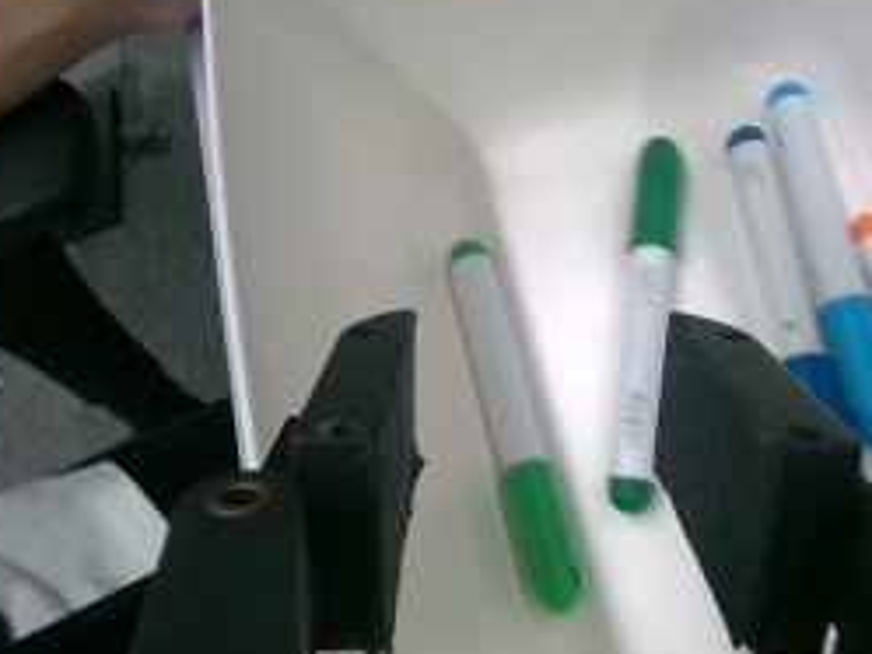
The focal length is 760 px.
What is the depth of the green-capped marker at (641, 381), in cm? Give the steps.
Physical span ≈ 13.0 cm
Opposite edges: (630, 512), (663, 139)
Span in the image = √((663 − 630)² + (512 − 139)²) = 374 px
Depth = focal length × physical span ÷ span in the image = 760 × 13.0 ÷ 374 = 26.4 cm
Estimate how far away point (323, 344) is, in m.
0.169
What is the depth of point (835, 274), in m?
0.239
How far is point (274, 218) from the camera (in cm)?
16.9
